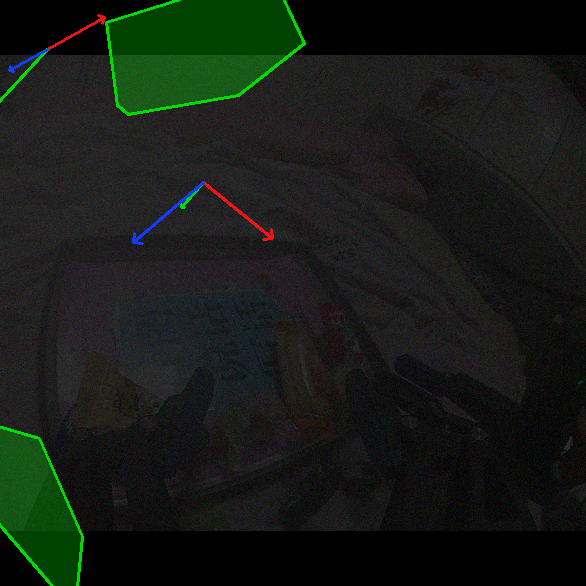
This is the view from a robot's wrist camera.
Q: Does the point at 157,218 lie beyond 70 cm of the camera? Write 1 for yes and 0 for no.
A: 0
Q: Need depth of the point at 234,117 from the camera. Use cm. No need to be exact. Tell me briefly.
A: Estimated at 57 cm.
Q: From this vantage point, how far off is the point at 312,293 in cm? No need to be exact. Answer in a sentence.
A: That's 31 cm.
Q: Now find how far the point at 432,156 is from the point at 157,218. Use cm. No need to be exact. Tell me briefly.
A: 184 cm
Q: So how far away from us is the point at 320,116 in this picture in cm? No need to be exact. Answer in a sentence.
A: It's 237 cm away.
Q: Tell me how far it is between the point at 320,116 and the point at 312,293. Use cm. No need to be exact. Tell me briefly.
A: roughly 292 cm
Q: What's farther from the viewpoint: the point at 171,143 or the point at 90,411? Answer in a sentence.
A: The point at 171,143 is the farther one.
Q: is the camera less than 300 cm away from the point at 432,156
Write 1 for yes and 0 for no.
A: 1
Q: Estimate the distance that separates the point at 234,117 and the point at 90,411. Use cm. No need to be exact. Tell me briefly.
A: Approximately 74 cm.
